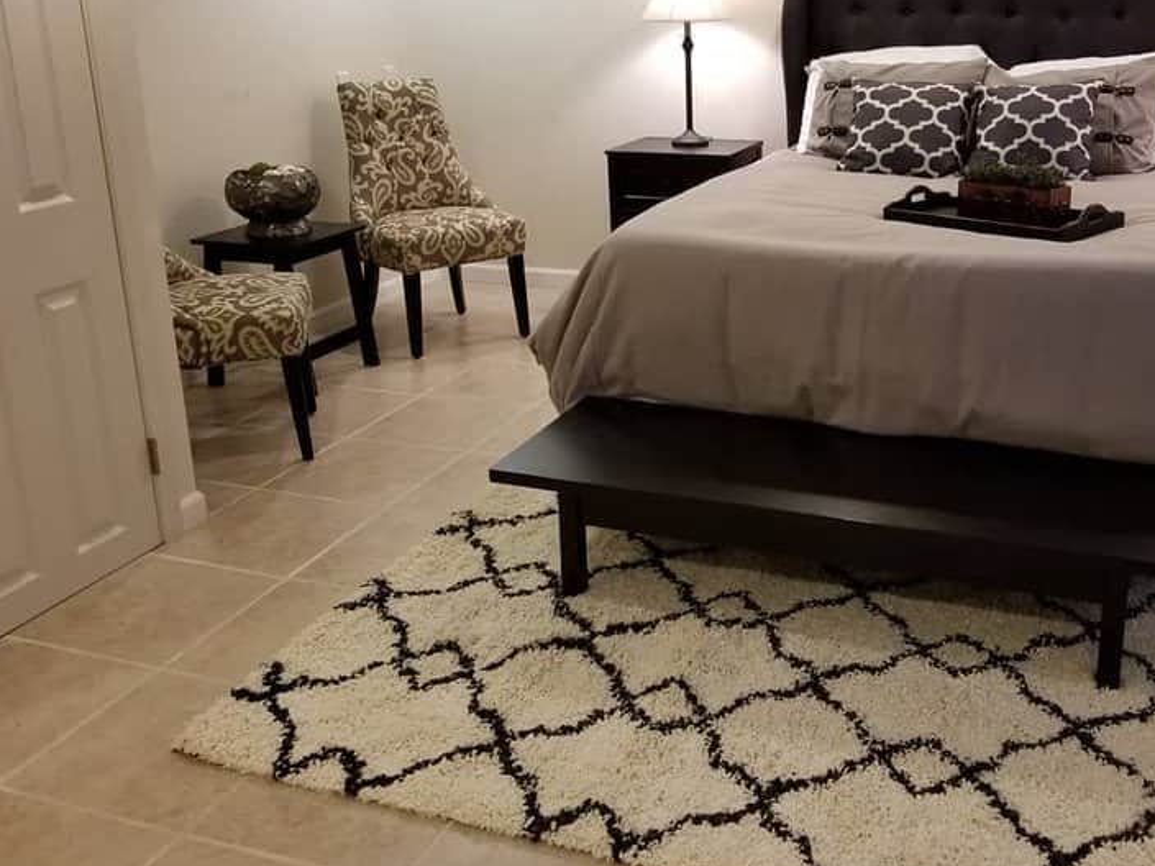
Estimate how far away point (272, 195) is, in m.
4.25
